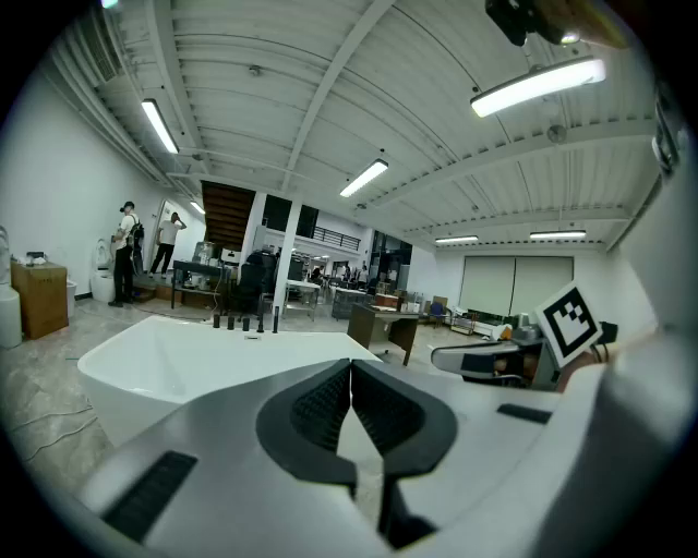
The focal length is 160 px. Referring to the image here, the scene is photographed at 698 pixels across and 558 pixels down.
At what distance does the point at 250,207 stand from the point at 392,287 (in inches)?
197.18

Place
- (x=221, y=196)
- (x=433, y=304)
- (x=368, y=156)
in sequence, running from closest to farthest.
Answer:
(x=368, y=156), (x=221, y=196), (x=433, y=304)

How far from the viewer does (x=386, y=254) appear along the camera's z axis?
5.73 m

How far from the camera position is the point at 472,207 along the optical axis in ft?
9.27

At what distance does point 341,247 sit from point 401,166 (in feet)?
12.76

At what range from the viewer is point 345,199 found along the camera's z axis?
3.83m

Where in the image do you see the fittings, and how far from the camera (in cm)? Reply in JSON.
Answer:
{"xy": [244, 322], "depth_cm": 101.5}

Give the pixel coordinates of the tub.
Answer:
(197, 360)

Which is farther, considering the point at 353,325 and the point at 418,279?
the point at 418,279

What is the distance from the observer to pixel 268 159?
2.49 m

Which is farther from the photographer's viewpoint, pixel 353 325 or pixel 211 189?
pixel 211 189

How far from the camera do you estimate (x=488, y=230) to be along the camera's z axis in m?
3.55

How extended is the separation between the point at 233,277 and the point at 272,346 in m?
3.03

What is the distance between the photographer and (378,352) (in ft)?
8.34

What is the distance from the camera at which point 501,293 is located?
4114 millimetres

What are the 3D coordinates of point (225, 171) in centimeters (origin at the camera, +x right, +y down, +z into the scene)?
(-265.9, -231.3, 268.7)

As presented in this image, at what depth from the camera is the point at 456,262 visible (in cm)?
508.8

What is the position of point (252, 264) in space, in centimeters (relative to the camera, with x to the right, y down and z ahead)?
(-201.2, -29.9, 316.2)

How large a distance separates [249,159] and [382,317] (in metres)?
3.20
